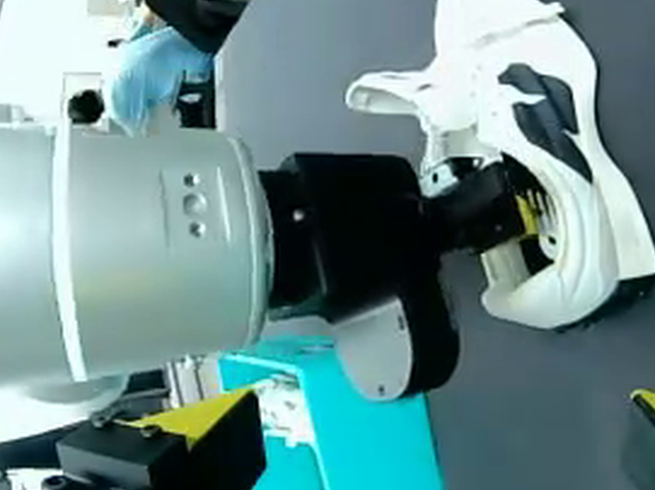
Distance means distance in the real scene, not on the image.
The estimated distance from the spot at x=107, y=107 to the spot at x=153, y=10 is 63.8cm.
Between the spot at x=513, y=380 and the spot at x=192, y=218, the lens is nearest to the spot at x=192, y=218.
The distance between the camera and the spot at x=107, y=107 comes out to 238.7cm.
distance from the spot at x=414, y=385 to the spot at x=310, y=133 is roughly 56.6cm
From the spot at x=513, y=380 to the spot at x=610, y=47 it is 29.6cm.
The spot at x=414, y=385 is at a depth of 21.9cm.
